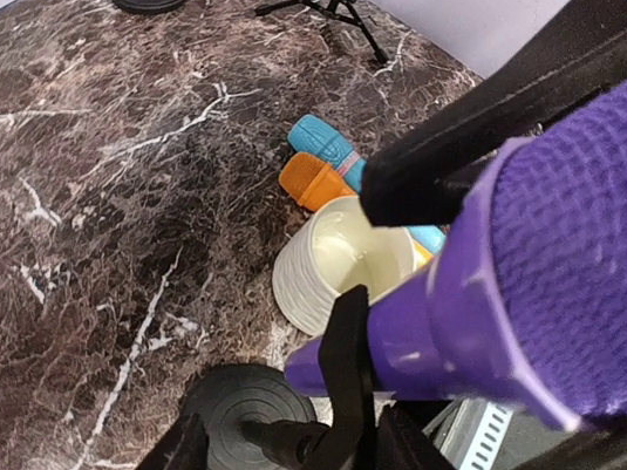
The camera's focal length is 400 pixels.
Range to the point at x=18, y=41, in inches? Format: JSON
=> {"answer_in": 14.6}
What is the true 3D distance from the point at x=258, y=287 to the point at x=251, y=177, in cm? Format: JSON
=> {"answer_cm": 11.3}
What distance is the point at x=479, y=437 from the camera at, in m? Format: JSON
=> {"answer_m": 0.342}
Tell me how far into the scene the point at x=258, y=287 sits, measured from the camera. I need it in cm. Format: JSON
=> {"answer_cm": 34.5}
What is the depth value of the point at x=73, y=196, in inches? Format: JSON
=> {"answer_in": 12.7}
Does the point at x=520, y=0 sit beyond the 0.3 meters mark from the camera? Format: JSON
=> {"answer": true}
